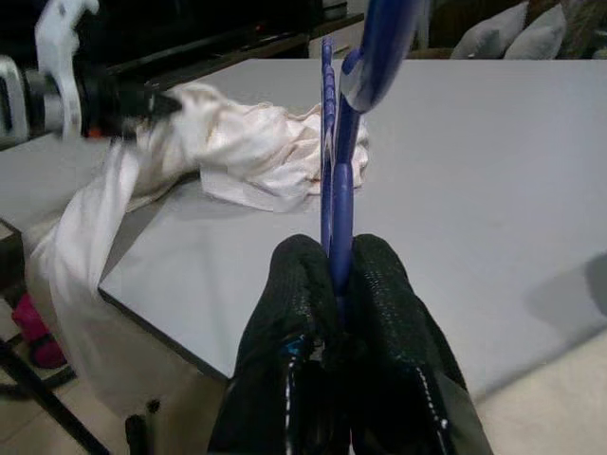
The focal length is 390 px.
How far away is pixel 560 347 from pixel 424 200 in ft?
0.540

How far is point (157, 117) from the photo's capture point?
0.363 metres

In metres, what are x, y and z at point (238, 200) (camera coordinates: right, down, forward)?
(-0.059, -0.027, 0.376)

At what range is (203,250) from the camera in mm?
333

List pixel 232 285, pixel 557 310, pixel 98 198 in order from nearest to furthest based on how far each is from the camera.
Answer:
pixel 557 310, pixel 232 285, pixel 98 198

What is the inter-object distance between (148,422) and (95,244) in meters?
0.819

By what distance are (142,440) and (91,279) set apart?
0.768 metres

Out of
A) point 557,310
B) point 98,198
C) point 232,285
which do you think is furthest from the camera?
point 98,198

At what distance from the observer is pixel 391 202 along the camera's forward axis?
0.344 meters

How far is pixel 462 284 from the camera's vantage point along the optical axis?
248mm

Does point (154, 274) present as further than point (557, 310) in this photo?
Yes

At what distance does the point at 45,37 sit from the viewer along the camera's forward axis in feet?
0.943

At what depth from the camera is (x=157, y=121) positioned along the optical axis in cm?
36.9

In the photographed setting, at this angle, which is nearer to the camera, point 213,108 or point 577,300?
point 577,300

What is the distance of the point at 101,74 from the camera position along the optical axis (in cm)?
32.0

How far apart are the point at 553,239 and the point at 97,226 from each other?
38.1cm

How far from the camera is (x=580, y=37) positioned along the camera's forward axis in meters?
1.165

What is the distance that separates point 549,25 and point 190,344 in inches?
60.92

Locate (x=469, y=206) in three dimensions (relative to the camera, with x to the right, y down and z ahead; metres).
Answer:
(0.144, -0.018, 0.321)

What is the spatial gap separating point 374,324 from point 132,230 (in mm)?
363

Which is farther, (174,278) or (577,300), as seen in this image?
(174,278)

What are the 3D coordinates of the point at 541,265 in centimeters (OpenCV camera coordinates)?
(16.1, 2.5, 25.1)

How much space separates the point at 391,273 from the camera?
0.241 ft
